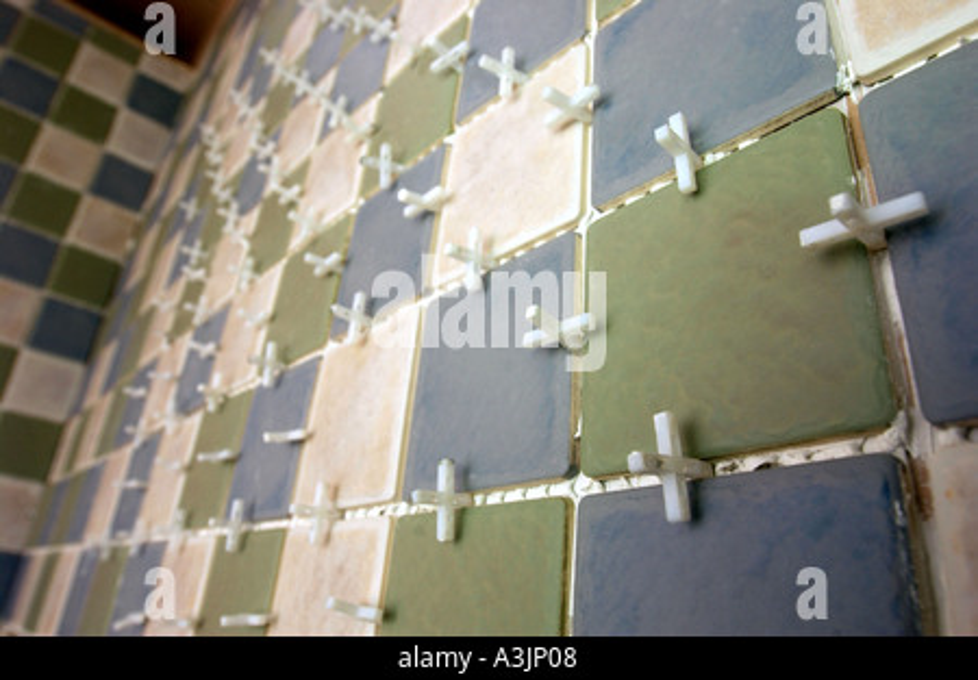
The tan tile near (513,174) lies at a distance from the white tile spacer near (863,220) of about 187mm.
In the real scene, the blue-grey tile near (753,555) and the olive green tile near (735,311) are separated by 75mm, point to point.
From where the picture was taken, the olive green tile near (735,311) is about 247mm away.
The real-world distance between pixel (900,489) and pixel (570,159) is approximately 195mm.
